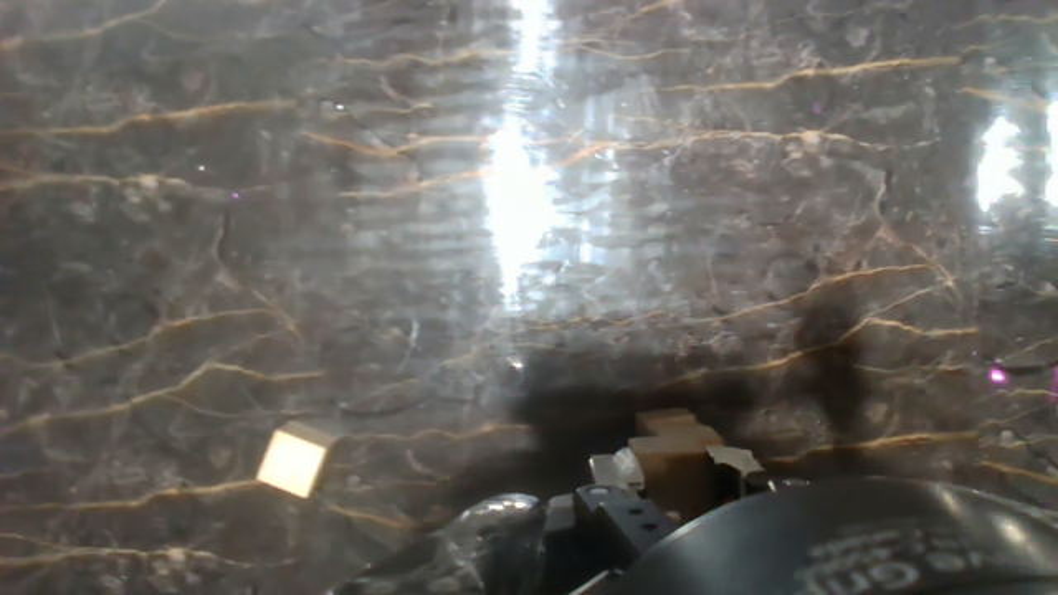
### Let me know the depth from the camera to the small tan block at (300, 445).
27.4 centimeters

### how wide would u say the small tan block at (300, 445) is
2.1 centimeters

